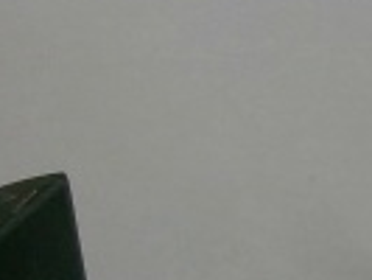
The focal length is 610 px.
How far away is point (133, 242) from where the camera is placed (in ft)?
0.675

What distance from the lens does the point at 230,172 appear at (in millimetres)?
212

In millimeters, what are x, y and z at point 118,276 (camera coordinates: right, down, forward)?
(-20, 43, 199)

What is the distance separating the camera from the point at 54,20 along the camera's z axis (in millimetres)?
301

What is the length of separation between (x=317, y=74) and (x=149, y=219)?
0.082 m

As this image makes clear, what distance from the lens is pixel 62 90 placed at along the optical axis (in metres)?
0.267

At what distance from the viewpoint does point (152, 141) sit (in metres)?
0.233

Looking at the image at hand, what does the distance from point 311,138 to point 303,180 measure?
18 millimetres

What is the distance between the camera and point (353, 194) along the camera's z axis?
189 millimetres

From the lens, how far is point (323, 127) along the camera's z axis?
212 mm

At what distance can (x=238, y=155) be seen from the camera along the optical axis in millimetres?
215

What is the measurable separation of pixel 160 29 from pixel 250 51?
0.045 m

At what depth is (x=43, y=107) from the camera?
0.863 feet

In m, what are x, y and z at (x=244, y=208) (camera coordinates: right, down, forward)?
(0.019, 0.022, 0.200)

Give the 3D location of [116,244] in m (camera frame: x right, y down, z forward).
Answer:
(-0.022, 0.034, 0.207)

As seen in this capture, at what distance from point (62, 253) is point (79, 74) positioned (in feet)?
0.631

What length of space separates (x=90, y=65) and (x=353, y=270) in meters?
0.148
